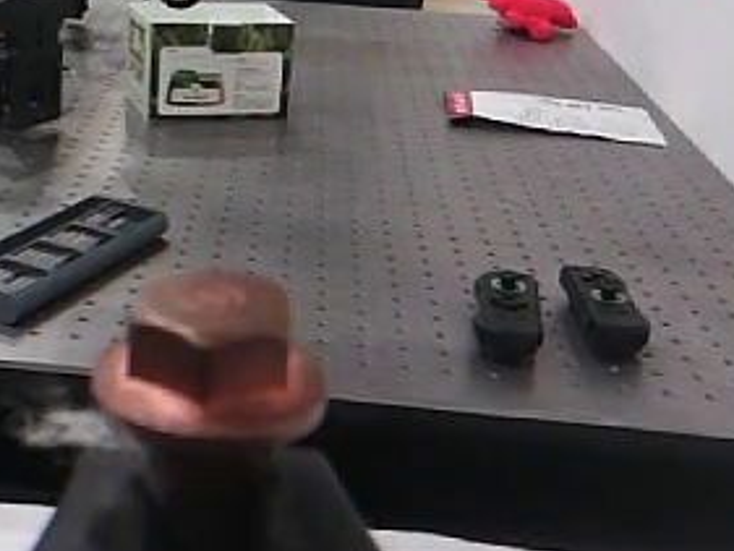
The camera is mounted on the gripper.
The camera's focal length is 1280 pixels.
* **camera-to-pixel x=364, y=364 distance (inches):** 30.4
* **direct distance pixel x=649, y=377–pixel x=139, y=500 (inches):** 28.8
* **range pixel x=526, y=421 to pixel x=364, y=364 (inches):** 3.9
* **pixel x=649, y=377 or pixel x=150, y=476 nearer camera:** pixel x=150, y=476
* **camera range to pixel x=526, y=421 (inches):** 29.1
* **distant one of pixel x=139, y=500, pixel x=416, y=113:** pixel x=416, y=113
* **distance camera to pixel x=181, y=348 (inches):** 3.7
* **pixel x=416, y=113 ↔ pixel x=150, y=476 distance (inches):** 48.0
